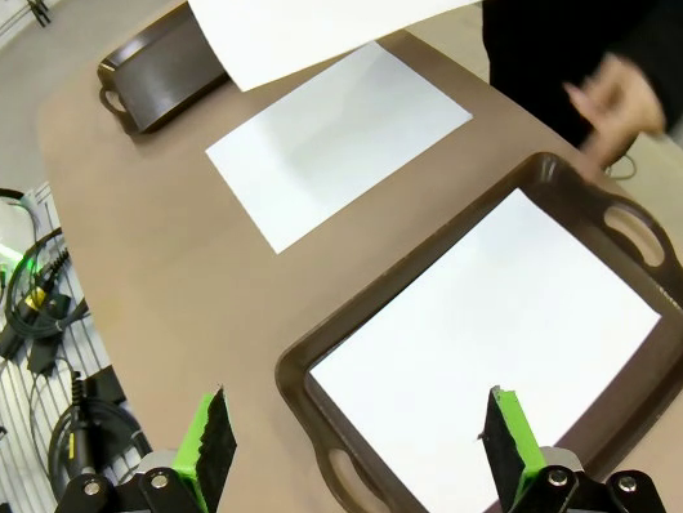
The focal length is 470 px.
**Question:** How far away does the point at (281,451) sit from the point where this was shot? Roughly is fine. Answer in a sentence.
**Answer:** The camera is separated from the point at (281,451) by 17 in.

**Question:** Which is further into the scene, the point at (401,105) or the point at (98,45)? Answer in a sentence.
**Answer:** Of the point at (401,105) and the point at (98,45), the more distant from the viewpoint is the point at (98,45).

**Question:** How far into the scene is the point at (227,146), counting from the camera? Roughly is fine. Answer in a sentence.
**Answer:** From where the picture was taken, the point at (227,146) is about 24 in away.

